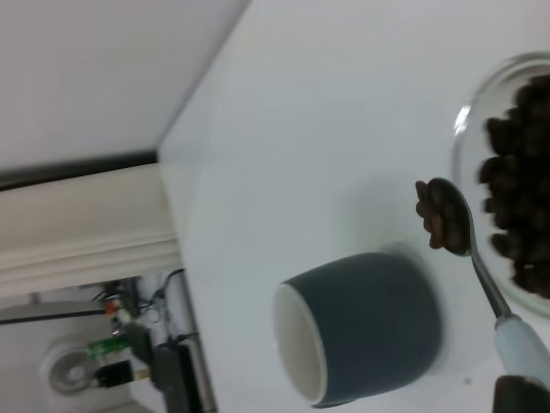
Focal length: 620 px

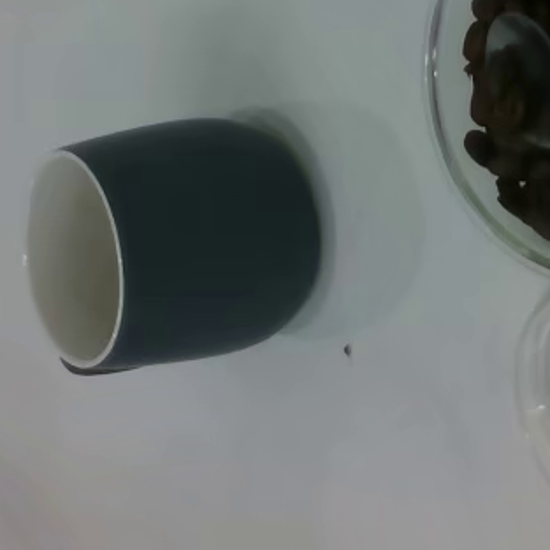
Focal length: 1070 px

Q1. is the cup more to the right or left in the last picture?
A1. Left

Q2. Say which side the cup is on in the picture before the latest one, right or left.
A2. Right

